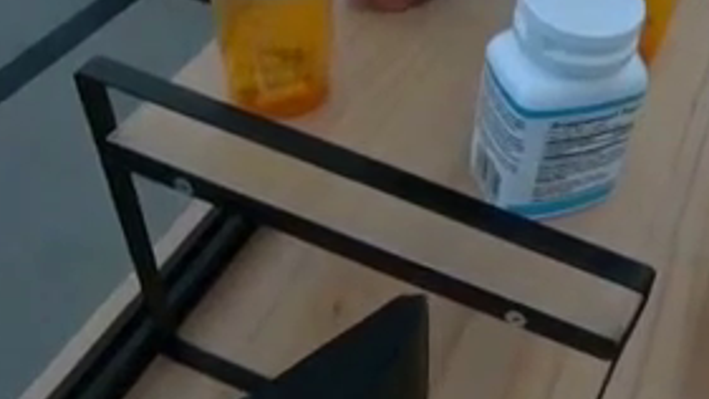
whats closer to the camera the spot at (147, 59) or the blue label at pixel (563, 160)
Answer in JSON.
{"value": "blue label at pixel (563, 160)"}
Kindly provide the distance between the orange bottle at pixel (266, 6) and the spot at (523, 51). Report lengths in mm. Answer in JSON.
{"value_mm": 90}
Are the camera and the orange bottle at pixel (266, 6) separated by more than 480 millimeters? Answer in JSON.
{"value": false}
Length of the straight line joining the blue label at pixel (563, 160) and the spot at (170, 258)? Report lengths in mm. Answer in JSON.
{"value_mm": 242}
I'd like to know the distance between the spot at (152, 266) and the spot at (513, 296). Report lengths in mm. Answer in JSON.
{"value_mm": 180}
